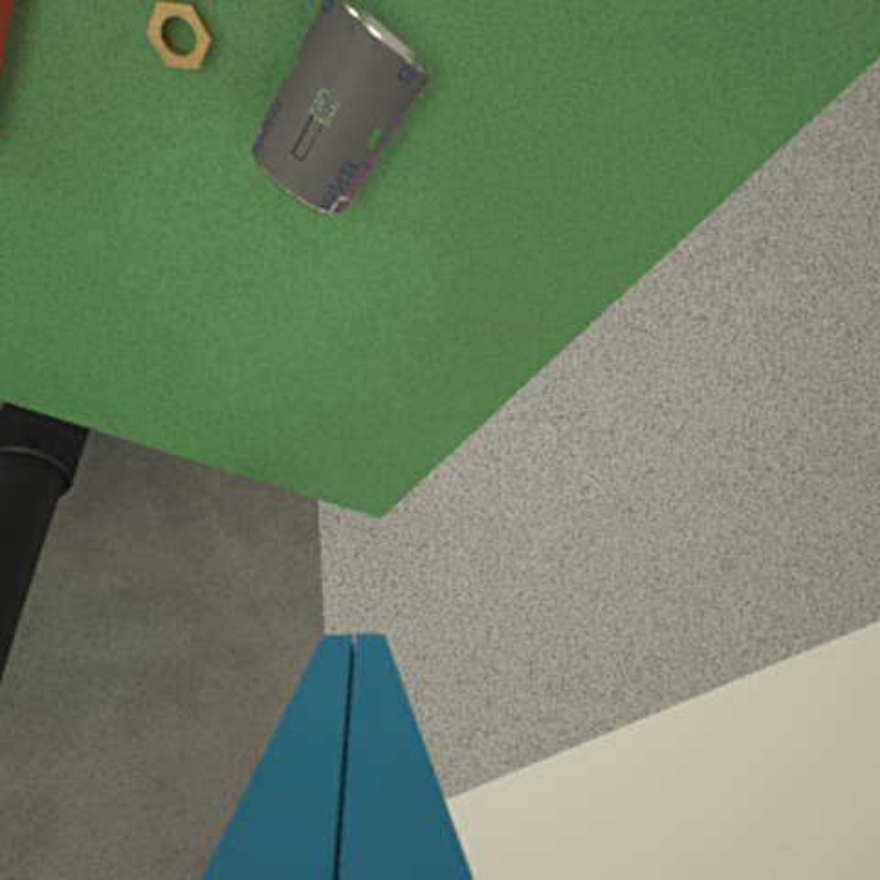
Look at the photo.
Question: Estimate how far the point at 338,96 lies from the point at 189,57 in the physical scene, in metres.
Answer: 0.10 meters

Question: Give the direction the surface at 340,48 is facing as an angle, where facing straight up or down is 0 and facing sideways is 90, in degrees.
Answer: 37°

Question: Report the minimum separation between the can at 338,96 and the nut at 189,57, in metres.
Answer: 0.05 meters

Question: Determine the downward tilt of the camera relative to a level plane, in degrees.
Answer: 42°

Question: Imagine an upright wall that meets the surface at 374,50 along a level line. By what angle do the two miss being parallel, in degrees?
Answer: 80°

